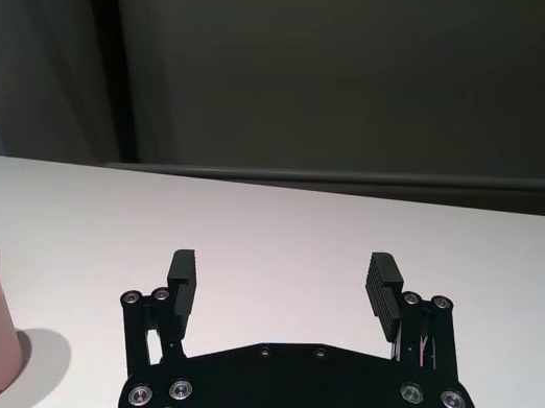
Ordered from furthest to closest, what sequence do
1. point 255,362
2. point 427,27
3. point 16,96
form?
point 427,27
point 16,96
point 255,362

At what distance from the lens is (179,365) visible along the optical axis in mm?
112

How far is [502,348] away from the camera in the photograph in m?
0.277

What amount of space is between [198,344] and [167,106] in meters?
0.759

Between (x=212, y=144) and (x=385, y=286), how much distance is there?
0.857 metres

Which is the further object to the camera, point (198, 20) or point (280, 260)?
point (198, 20)

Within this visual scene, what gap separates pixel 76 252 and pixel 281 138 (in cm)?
65.2

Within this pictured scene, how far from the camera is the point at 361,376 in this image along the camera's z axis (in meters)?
0.111

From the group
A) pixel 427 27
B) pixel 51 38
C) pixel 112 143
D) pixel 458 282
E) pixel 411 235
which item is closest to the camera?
pixel 458 282

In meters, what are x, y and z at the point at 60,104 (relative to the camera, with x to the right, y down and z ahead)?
(-0.399, -0.186, 0.756)

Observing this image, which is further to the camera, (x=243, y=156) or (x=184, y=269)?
(x=243, y=156)

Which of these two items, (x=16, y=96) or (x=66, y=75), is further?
(x=66, y=75)

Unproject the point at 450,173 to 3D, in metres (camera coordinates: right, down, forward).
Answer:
(0.412, -0.070, 0.971)

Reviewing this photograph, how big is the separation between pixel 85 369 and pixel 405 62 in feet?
2.677

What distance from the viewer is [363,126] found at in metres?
0.926

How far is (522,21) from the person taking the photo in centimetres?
80.2

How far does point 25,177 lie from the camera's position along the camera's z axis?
0.482 meters

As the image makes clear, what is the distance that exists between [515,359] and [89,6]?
0.946 metres

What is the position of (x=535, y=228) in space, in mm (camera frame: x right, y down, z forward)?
(254, 23, 406)

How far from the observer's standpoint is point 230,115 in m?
0.932

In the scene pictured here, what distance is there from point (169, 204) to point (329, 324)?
0.223 m

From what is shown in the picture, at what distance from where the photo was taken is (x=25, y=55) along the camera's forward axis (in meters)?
0.648

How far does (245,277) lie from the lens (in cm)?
33.6
